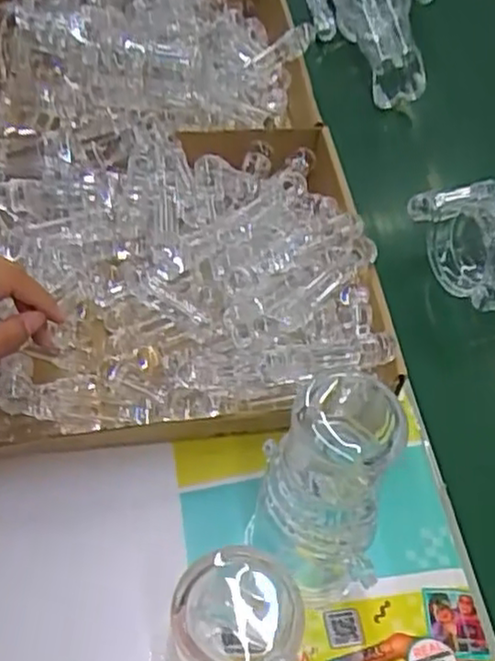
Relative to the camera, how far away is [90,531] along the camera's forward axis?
44.5 centimetres

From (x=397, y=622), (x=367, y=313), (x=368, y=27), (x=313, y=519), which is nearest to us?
(x=313, y=519)

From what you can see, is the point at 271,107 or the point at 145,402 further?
the point at 271,107

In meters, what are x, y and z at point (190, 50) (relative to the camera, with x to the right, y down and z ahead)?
(-0.052, -0.243, 0.671)

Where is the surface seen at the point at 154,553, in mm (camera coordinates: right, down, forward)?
(-60, 143, 435)

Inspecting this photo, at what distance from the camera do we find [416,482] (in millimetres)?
488

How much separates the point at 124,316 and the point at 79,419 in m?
0.111

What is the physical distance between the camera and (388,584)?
0.441 metres

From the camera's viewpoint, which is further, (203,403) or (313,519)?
(203,403)

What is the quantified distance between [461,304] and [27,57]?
0.442m

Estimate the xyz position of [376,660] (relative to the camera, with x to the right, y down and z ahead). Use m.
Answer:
(0.080, 0.202, 0.410)

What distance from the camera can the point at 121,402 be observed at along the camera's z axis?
477 mm

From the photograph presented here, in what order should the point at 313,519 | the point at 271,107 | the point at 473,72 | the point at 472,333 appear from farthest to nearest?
the point at 473,72
the point at 271,107
the point at 472,333
the point at 313,519

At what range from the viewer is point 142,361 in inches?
20.32

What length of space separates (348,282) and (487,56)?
23.75 inches

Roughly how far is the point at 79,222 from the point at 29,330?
0.130 metres

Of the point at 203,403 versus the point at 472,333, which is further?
the point at 472,333

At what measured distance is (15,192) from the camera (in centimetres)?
55.0

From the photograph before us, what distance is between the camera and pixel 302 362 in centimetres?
45.9

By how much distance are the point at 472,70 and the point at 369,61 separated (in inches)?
10.71

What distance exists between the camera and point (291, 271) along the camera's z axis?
1.718 ft

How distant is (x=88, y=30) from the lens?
652mm

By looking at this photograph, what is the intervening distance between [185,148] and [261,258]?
6.28 inches
